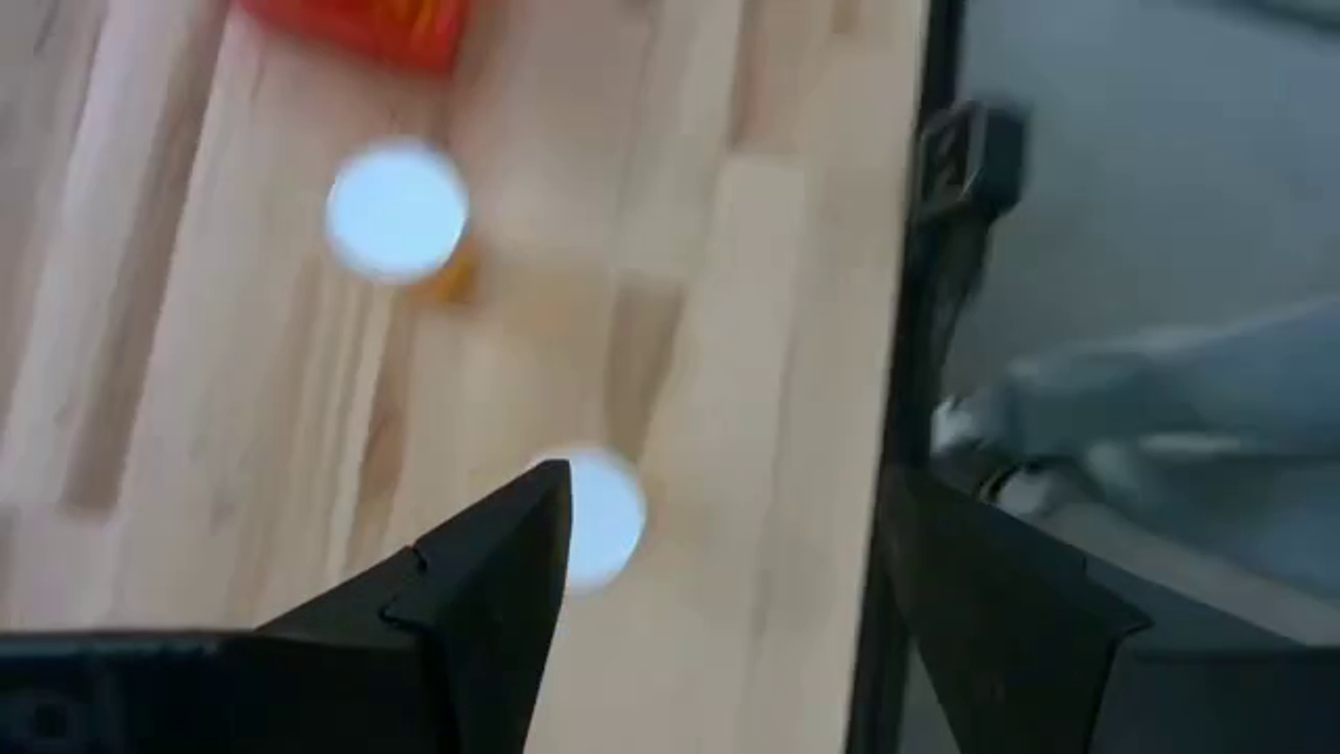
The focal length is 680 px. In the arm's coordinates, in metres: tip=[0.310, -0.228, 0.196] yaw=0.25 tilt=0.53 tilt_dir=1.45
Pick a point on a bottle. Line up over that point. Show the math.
Bottle: pixel (421, 38)
Going straight down, the gripper lands at: (629, 491)
Gap right in the picture ≈ -0.076 m
Gap up in the picture ≈ 0.163 m
Picture right, in the arm's axes = (cos(yaw), sin(yaw)) = (cos(0.25), sin(0.25)) = (0.969, 0.247)
Picture up, in the arm's axes = (-sin(yaw), cos(yaw)) = (-0.247, 0.969)
Move = gap right × picture right + gap up × picture up = -0.076 × (0.969, 0.247) + 0.163 × (-0.247, 0.969) = (-0.114, 0.139) m
Target = tip + move = (0.310, -0.228) + (-0.114, 0.139) = (0.196, -0.089) m
Length of the move = √((-0.114)² + 0.139²) = 0.180 m
Already lined up (within 0.02 m)? 0.180 ≥ 0.02, so no
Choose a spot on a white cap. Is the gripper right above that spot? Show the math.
White cap: pixel (398, 202)
Going straight down, the gripper lands at: (629, 491)
Gap right in the picture ≈ -0.080 m
Gap up in the picture ≈ 0.097 m
Picture right, in the arm's axes = (cos(yaw), sin(yaw)) = (cos(0.25), sin(0.25)) = (0.969, 0.247)
Picture up, in the arm's axes = (-sin(yaw), cos(yaw)) = (-0.247, 0.969)
Move = gap right × picture right + gap up × picture up = -0.080 × (0.969, 0.247) + 0.097 × (-0.247, 0.969) = (-0.101, 0.074) m
Target = tip + move = (0.310, -0.228) + (-0.101, 0.074) = (0.209, -0.154) m
Length of the move = √((-0.101)² + 0.074²) = 0.125 m
Lined up (within 0.02 m)? 0.125 ≥ 0.02, so no
